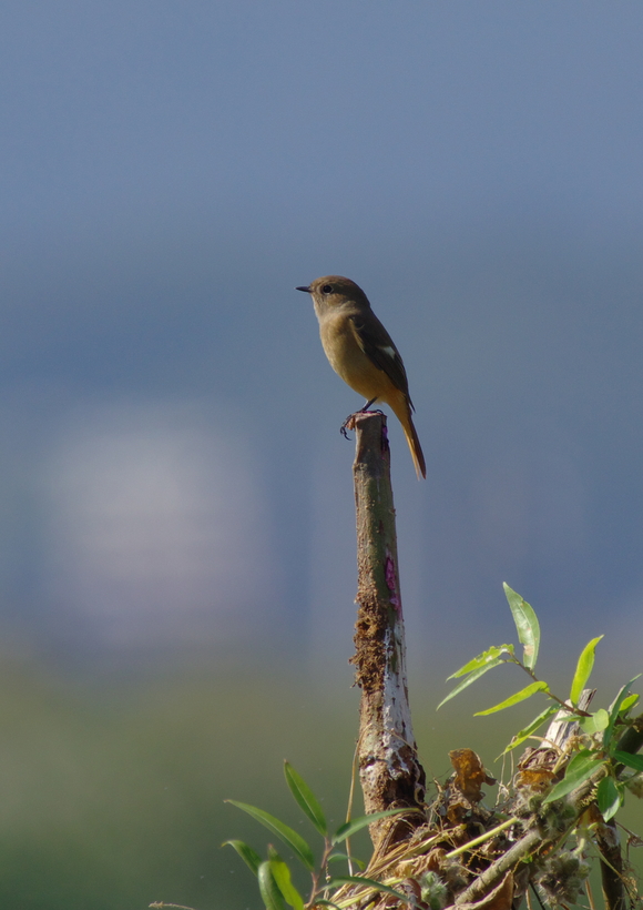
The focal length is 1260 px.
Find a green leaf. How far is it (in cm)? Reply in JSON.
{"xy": [524, 626], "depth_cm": 77.1}
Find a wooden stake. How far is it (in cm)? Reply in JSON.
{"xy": [380, 646], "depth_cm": 88.3}
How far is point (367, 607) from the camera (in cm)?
89.4
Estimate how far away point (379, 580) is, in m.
0.890
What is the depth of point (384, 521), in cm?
90.5
